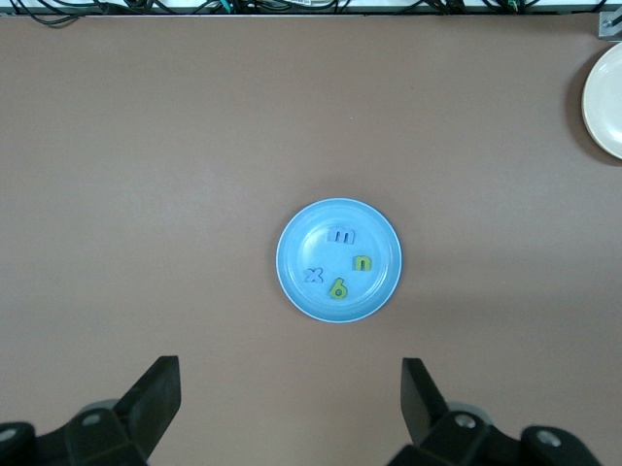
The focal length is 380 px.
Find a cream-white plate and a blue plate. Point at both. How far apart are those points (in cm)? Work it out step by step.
Cream-white plate: at (604, 84), depth ~ 60.4 cm
Blue plate: at (337, 251), depth ~ 62.0 cm
Gap in the image plane ~ 50.7 cm
Depth gap = 62.0 - 60.4 = 1.6 cm
Distance = sqrt(gap in the image plane**2 + depth gap**2) = sqrt(50.7**2 + 1.6**2) = 50.7 cm
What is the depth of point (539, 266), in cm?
62.4
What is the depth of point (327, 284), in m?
0.621
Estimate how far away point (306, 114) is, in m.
0.622
